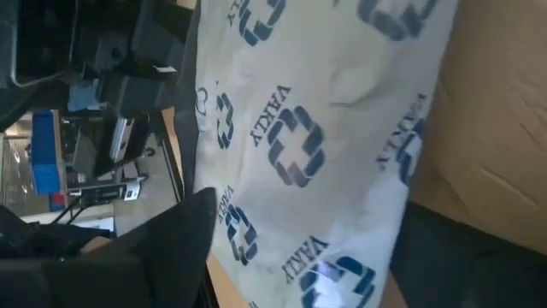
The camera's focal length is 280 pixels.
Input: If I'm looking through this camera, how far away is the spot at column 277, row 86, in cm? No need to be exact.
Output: 9 centimeters or so.
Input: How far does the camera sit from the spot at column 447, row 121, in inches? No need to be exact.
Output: Estimated at 4 inches.
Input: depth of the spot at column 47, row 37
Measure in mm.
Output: Its depth is about 141 millimeters.
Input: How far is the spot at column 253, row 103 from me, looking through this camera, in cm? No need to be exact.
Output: Estimated at 9 centimeters.
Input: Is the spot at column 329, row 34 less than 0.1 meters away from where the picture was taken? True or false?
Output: true
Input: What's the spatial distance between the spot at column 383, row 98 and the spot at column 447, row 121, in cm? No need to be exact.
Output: Somewhere around 3 centimeters.
